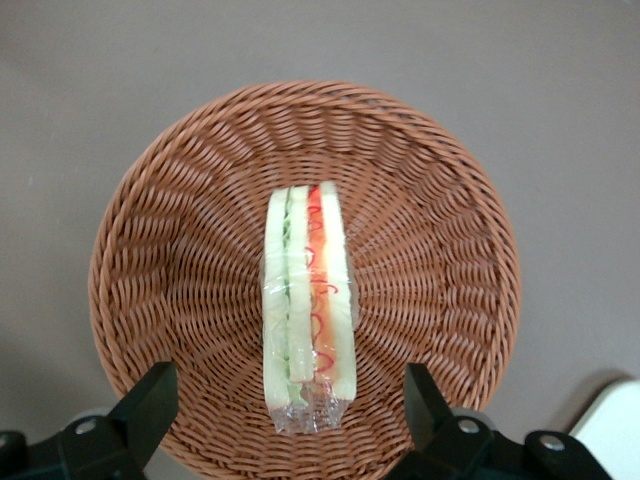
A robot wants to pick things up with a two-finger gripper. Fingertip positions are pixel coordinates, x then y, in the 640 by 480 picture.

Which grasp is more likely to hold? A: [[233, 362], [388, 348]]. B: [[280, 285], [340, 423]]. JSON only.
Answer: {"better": "A", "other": "slips"}

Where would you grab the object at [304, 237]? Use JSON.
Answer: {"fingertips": [[231, 334], [388, 309]]}

